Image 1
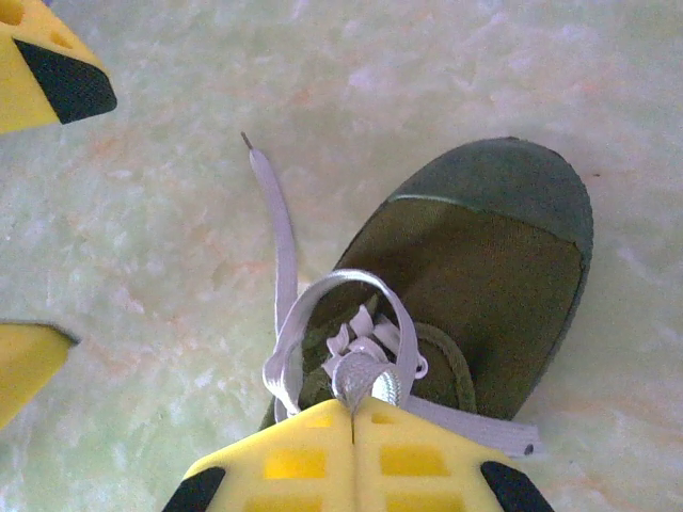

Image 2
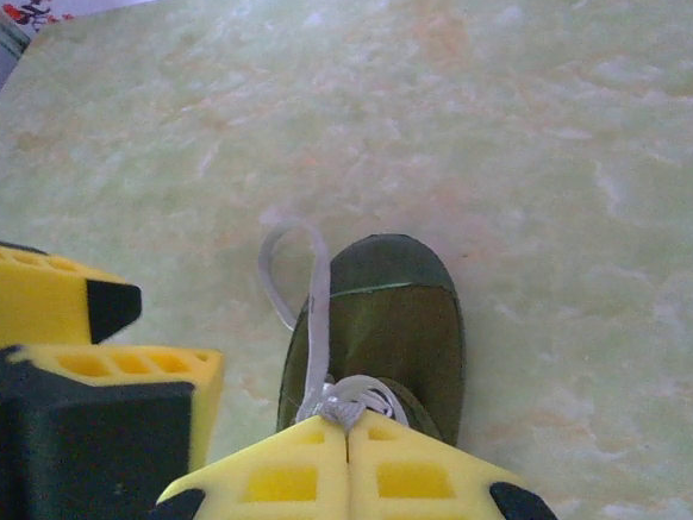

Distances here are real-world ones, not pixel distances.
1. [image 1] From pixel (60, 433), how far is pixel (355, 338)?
roughly 26.4 centimetres
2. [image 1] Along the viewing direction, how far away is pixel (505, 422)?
roughly 14.7 centimetres
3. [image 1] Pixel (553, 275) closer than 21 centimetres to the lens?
yes
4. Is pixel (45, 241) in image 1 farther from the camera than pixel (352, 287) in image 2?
yes
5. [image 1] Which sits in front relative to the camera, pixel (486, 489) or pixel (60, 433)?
pixel (486, 489)
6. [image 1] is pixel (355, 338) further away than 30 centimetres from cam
no
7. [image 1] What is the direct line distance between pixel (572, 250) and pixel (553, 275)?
roughly 1.3 centimetres
